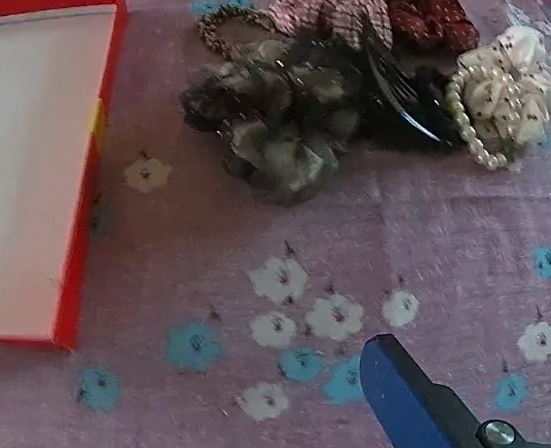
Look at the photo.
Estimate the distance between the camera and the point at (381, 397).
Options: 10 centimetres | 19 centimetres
10 centimetres

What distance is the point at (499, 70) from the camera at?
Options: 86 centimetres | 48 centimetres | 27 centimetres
27 centimetres

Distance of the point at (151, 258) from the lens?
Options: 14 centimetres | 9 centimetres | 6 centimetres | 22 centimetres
22 centimetres

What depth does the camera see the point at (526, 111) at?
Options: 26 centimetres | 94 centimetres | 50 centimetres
26 centimetres

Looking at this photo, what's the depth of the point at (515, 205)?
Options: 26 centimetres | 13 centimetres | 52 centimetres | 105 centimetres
26 centimetres

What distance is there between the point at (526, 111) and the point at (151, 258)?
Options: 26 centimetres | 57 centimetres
26 centimetres

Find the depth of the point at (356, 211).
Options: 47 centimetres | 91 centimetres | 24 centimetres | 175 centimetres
24 centimetres

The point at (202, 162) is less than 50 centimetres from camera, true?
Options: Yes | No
Yes

